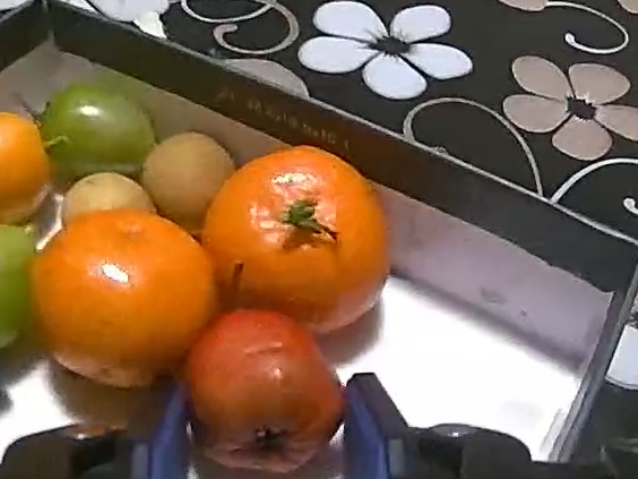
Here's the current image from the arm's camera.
### How wide is the orange fruit at pixel (122, 288) where the fingers would close on it? Reply in plain English.
I'd say 3.7 centimeters.

### Quick check: how far is the red fruit at pixel (267, 395) from the orange fruit at pixel (122, 288)? Reply in plain English.
Looks like 3.7 centimeters.

### I want to know how far the orange fruit at pixel (122, 288) is from the camera. Reply in plain English.
16.4 centimeters or so.

